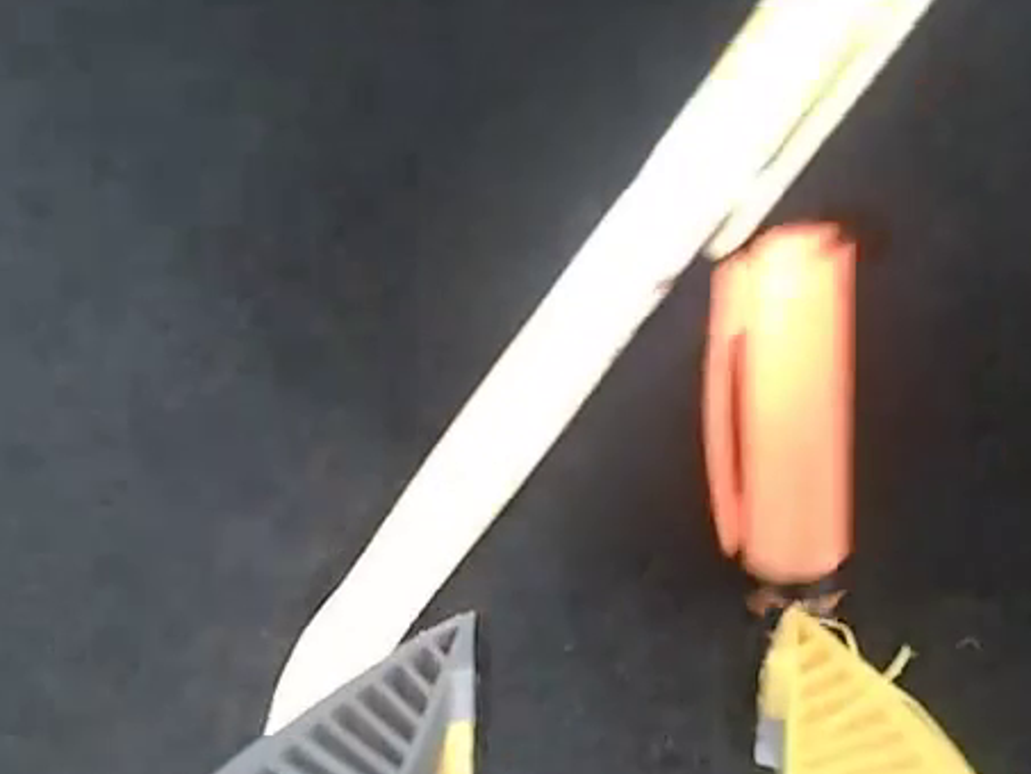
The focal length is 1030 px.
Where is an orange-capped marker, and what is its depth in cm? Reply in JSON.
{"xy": [779, 342], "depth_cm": 12.6}
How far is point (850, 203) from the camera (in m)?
0.122
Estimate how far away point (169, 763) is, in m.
0.156
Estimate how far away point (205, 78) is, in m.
0.118
